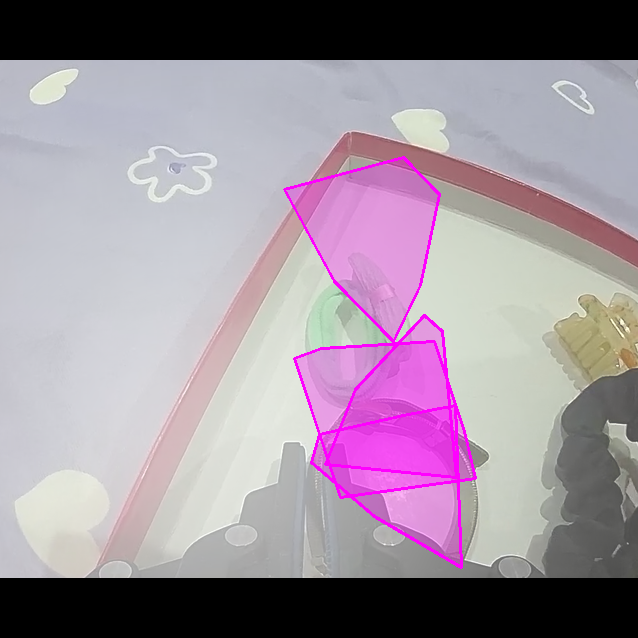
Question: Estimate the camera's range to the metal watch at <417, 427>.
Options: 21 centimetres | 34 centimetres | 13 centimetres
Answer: 13 centimetres

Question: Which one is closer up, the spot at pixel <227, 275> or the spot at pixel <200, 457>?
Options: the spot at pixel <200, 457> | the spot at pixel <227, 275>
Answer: the spot at pixel <200, 457>

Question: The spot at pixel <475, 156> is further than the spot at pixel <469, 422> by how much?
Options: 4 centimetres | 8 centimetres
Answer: 8 centimetres

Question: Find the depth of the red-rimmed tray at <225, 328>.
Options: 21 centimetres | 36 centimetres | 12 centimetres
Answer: 12 centimetres

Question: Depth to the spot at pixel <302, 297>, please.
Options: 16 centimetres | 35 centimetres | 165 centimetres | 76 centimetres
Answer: 16 centimetres

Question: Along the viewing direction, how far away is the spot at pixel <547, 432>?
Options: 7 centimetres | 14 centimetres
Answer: 14 centimetres

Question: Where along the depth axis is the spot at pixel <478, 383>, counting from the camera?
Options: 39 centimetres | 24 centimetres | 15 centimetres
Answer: 15 centimetres

